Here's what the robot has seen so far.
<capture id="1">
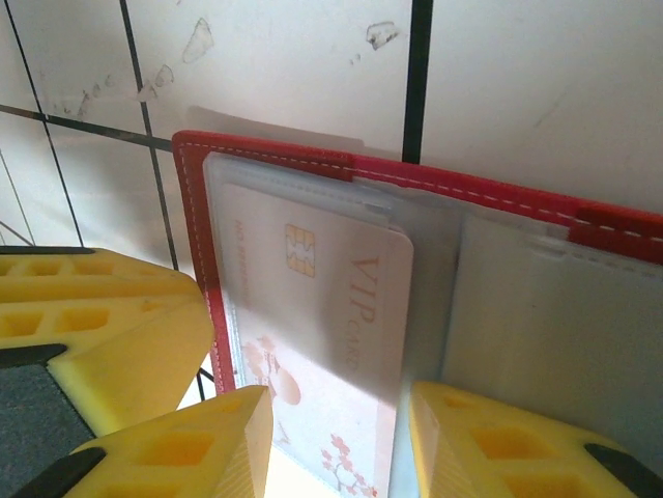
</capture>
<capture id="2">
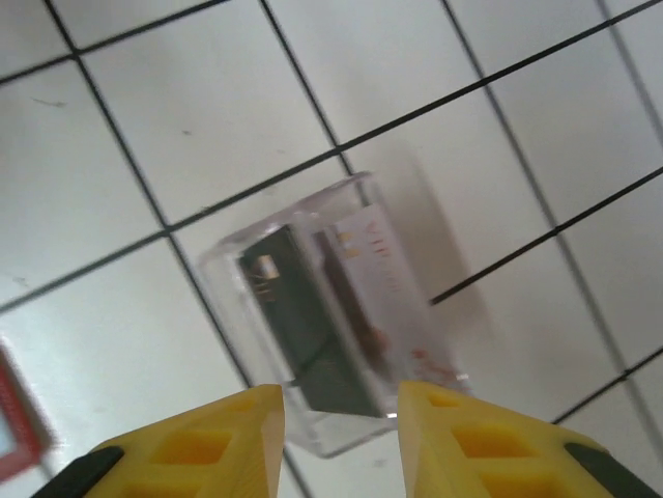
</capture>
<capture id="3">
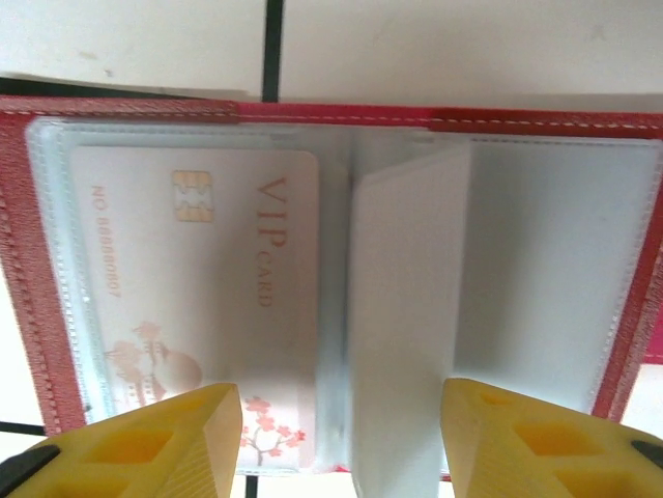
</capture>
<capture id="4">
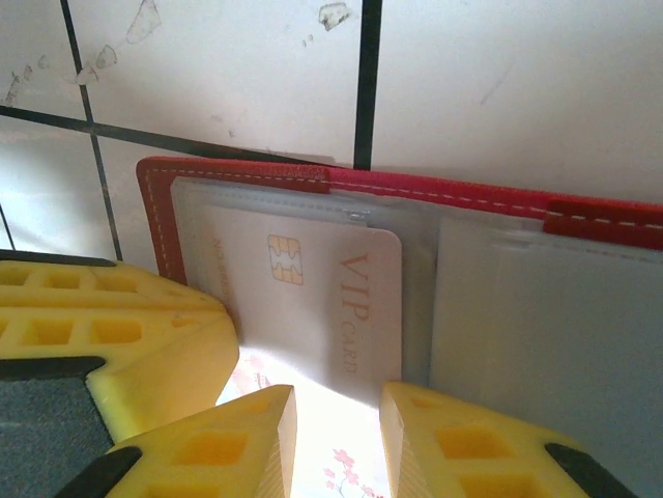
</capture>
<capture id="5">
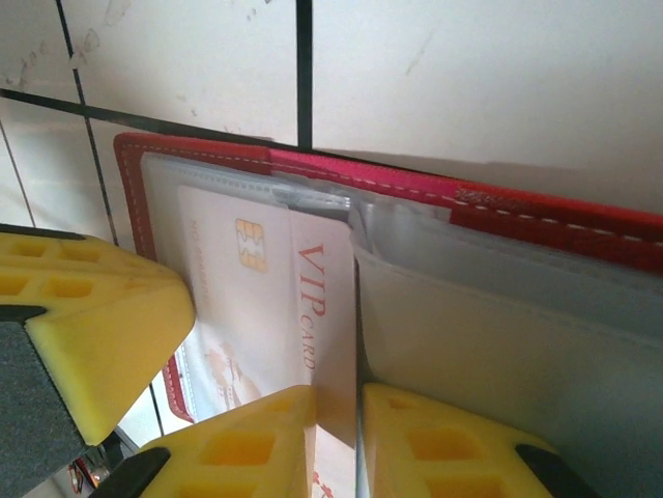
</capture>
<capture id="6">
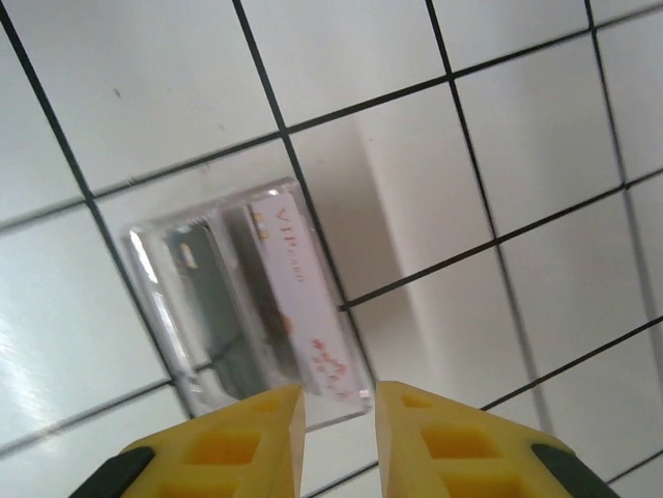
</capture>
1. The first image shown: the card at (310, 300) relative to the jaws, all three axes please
Left by 0.7 cm, up by 1.9 cm, forward by 1.4 cm
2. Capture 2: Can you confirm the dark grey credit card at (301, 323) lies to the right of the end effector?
No
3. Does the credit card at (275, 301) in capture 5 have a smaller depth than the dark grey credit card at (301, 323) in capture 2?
Yes
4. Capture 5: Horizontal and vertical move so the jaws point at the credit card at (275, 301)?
Left by 1.5 cm, up by 2.1 cm
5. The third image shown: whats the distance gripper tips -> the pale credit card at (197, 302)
4.2 cm
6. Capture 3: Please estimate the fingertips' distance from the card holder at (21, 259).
8.5 cm
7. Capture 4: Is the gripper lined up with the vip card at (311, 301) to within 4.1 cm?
Yes
